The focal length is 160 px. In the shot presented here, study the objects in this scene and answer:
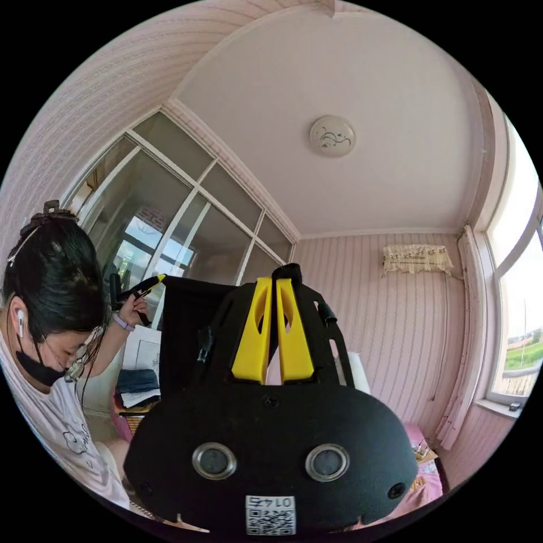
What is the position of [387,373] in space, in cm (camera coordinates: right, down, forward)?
(128.5, 105.1, 130.0)

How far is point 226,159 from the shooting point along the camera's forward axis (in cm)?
161.4

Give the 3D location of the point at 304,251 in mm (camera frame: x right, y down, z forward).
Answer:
(517, -444, 2547)

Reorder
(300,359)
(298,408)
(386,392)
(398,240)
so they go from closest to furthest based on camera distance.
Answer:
(298,408)
(300,359)
(386,392)
(398,240)

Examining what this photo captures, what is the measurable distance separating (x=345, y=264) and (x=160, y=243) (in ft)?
7.487

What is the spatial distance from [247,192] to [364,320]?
2249mm

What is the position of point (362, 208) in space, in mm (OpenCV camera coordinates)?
(1167, -901, 1757)

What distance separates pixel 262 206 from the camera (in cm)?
219.2

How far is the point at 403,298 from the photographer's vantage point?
1459 mm

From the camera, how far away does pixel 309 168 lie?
4.976 feet

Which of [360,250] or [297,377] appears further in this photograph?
[360,250]

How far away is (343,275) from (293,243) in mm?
1061

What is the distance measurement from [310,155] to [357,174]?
0.551 metres

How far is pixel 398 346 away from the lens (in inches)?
52.39

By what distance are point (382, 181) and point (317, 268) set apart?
4.736ft

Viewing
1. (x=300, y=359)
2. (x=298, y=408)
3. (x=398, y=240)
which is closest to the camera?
(x=298, y=408)

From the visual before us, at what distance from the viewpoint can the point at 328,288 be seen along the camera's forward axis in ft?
6.828

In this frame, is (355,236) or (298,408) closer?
(298,408)

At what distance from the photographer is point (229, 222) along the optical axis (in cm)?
193.1

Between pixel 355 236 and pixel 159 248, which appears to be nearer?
pixel 159 248

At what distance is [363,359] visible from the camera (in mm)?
1510

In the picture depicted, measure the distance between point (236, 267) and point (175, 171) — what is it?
4.677 feet

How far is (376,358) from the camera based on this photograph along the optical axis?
1427mm
